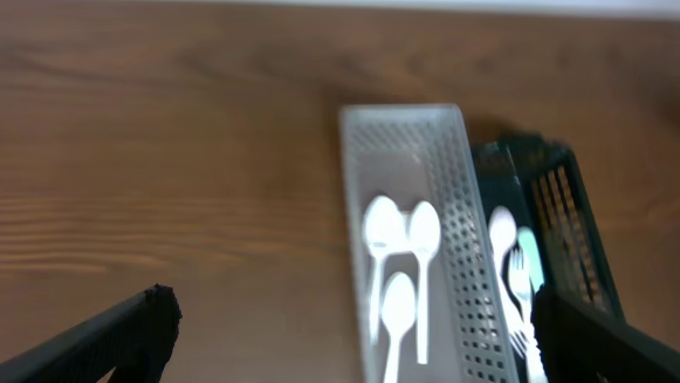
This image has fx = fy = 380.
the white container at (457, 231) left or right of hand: right
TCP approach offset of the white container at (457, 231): 26 centimetres
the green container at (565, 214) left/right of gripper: right
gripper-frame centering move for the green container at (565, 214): right: 24 centimetres; down: 15 centimetres
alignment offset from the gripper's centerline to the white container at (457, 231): right: 11 centimetres; down: 16 centimetres
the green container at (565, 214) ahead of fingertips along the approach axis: 28 centimetres
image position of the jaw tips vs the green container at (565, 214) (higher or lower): lower
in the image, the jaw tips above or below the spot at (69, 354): above
